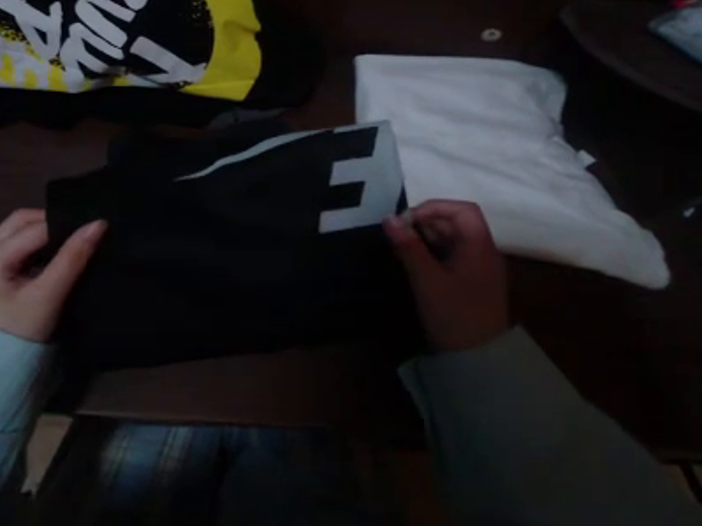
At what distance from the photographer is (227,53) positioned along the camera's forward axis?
16.16 inches

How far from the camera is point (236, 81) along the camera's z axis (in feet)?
1.42

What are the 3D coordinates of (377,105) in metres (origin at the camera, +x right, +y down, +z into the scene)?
(0.029, -0.189, 0.496)

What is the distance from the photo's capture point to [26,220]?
0.890ft

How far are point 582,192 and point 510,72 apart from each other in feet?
0.61

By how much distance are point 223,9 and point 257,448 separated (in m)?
0.51

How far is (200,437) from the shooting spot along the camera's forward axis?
0.55 meters

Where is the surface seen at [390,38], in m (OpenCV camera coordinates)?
(0.052, -0.317, 0.560)

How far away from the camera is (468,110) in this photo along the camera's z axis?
51.6cm

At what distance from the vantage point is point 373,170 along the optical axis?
1.120 feet

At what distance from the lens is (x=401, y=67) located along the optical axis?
0.53 m

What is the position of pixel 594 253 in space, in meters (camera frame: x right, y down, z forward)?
(0.180, -0.018, 0.489)

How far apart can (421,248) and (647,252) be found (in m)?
0.25

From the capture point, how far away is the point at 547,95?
1.944 feet

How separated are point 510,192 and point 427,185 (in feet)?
0.23

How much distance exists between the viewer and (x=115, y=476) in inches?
19.34
